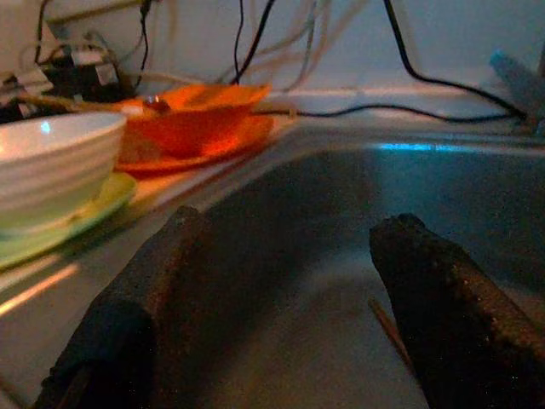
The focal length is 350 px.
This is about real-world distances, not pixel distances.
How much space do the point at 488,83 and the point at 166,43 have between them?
50.4 centimetres

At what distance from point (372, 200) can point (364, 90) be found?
155mm

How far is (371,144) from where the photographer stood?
363 mm

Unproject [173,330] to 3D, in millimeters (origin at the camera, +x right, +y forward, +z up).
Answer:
(-19, 68, -26)

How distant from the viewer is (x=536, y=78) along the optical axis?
33.9cm

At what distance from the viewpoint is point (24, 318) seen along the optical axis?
184mm

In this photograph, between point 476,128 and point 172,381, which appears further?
point 476,128

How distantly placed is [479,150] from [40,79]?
742 millimetres

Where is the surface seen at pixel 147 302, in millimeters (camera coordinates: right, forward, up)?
(-22, 62, -18)

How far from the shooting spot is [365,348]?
1.109ft

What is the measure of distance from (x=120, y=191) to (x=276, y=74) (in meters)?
0.286

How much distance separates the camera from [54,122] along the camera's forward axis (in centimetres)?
29.5

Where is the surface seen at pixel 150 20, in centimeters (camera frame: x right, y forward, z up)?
(-21.1, 60.2, 31.4)

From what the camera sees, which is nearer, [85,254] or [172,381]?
[172,381]

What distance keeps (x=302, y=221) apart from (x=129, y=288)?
0.304 m

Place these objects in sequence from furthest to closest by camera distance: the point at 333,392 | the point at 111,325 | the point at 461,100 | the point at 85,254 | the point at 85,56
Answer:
the point at 85,56 > the point at 461,100 > the point at 333,392 > the point at 85,254 > the point at 111,325

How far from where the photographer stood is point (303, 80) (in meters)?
0.471

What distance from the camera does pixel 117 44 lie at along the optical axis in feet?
2.307

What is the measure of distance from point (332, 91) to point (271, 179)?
18.9 centimetres

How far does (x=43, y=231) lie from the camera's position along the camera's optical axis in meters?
0.254

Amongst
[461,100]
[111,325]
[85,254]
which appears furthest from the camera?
[461,100]

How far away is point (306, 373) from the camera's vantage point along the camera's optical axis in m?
0.315

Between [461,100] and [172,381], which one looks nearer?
[172,381]
